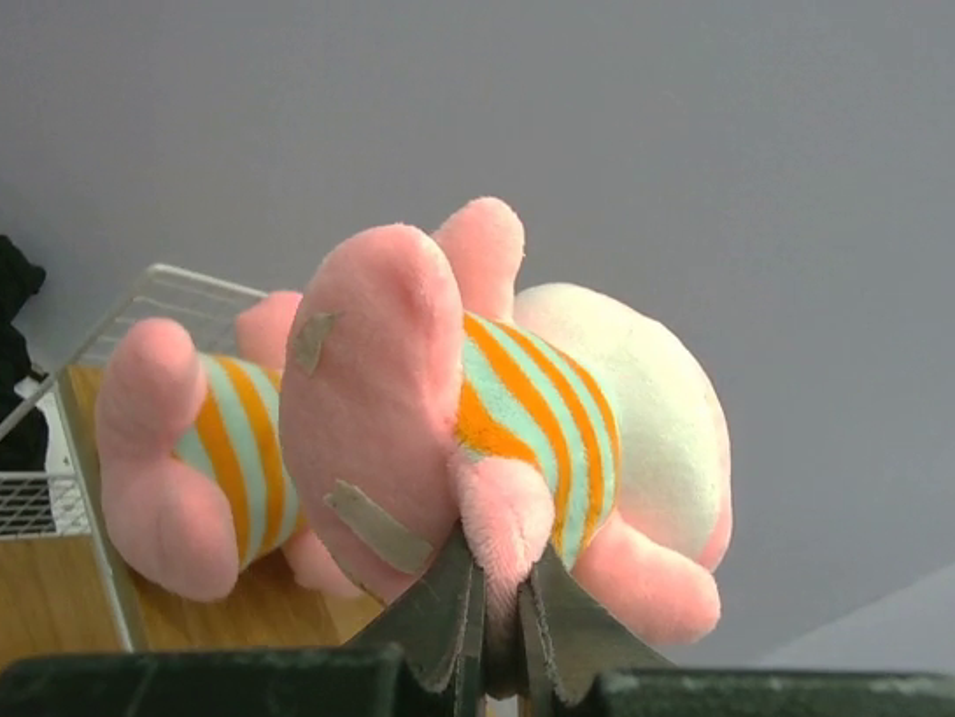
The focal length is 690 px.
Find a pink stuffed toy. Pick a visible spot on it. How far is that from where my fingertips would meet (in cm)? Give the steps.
Where the fingertips would meet: pixel (499, 514), depth: about 14.9 cm
Pink stuffed toy: pixel (198, 489), depth: about 23.0 cm
Ahead = object depth - fingertip depth = 23.0 - 14.9 = 8.1 cm
Right of the fingertips: about -10.2 cm
Down from the fingertips: about 0.2 cm
Straight-line distance = sqrt(ahead^2 + right^2 + down^2) = sqrt(8.1^2 + (-10.2)^2 + 0.2^2) = 13.0 cm
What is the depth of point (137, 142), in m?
0.66
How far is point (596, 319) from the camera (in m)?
0.18
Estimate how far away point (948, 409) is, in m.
0.66
